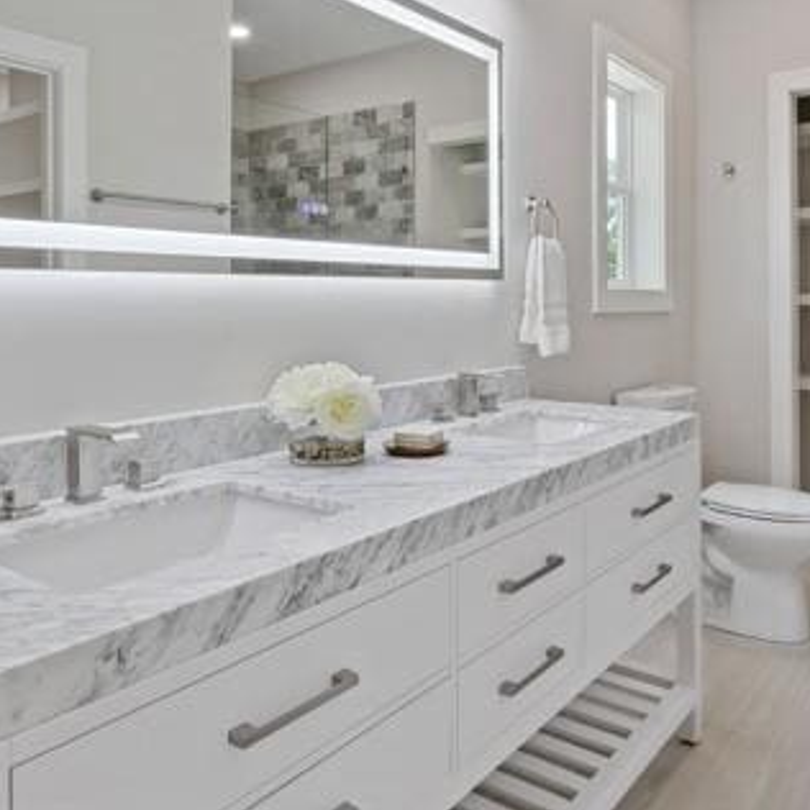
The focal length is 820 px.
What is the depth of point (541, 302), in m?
2.324
